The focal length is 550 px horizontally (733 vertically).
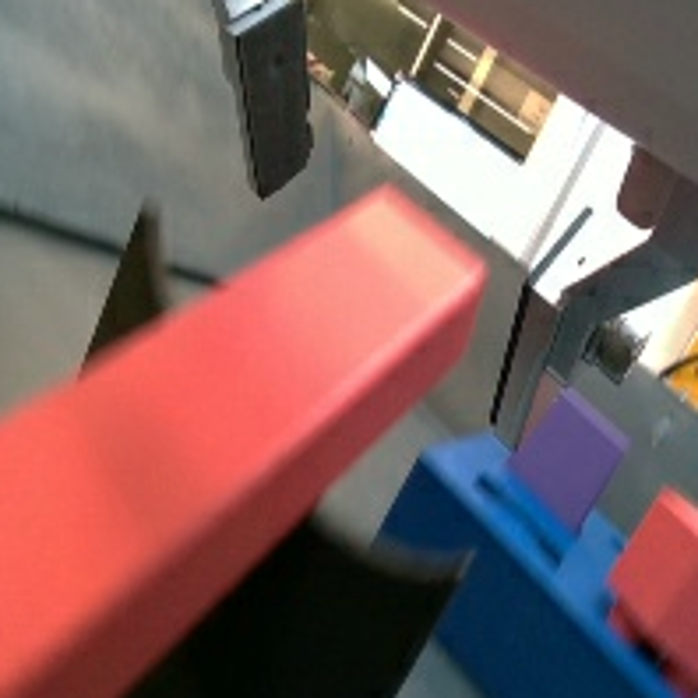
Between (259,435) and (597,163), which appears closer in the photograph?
(259,435)

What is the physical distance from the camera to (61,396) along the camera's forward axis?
11.0cm

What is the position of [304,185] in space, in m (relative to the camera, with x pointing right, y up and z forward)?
(-0.045, 0.126, 0.573)

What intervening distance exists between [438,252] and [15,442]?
0.11m

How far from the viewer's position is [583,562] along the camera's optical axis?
0.951ft

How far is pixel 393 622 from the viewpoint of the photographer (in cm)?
12.0

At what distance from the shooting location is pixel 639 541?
24.3cm

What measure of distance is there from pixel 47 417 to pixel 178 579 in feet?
0.12

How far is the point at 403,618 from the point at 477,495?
148 millimetres

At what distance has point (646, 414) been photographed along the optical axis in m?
0.49

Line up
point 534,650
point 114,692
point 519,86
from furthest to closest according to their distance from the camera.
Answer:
1. point 519,86
2. point 534,650
3. point 114,692

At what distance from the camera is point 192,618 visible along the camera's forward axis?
0.351 feet

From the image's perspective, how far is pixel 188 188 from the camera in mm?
414

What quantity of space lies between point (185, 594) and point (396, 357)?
0.06 m

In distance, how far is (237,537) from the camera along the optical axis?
0.353 feet

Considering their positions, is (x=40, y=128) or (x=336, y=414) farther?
(x=40, y=128)

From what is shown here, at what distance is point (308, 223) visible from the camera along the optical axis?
56.6 centimetres

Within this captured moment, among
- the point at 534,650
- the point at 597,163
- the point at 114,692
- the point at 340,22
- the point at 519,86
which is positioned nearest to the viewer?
the point at 114,692

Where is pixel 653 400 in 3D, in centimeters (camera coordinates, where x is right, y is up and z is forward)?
(27.9, -3.5, 49.4)

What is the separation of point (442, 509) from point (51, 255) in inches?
8.89

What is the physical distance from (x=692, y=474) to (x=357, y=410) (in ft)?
1.52

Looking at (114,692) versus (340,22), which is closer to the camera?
(114,692)

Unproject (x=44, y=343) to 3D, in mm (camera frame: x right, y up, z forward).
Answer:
(-129, 2, 234)
